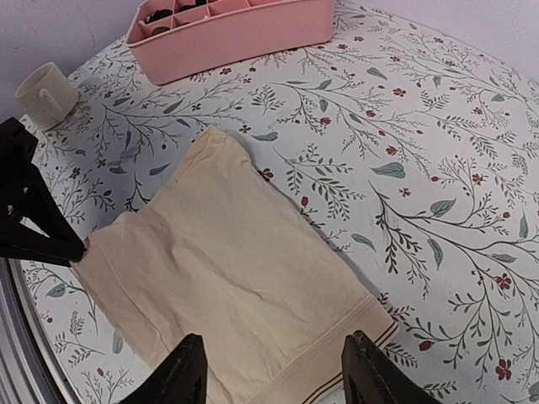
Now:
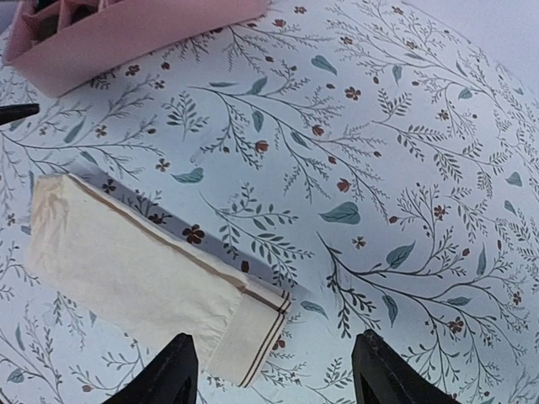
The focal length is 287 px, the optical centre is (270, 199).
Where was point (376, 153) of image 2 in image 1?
[418, 131]
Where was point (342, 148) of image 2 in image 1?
[390, 126]
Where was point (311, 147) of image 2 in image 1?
[365, 124]
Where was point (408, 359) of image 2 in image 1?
[455, 307]
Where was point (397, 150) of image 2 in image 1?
[437, 131]
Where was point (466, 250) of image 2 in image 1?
[507, 213]
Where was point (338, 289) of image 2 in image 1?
[386, 227]
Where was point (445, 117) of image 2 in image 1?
[480, 112]
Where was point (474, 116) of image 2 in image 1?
[507, 114]
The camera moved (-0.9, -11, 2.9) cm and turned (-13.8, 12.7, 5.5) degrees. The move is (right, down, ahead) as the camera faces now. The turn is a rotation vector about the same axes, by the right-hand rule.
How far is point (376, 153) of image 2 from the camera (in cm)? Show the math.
In image 1: (418, 131)
Lens distortion: too large to triangulate
Depth by eye ≈ 24.7 cm
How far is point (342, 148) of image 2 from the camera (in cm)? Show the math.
In image 1: (390, 126)
Lens distortion: too large to triangulate
Depth by eye ≈ 24.7 cm
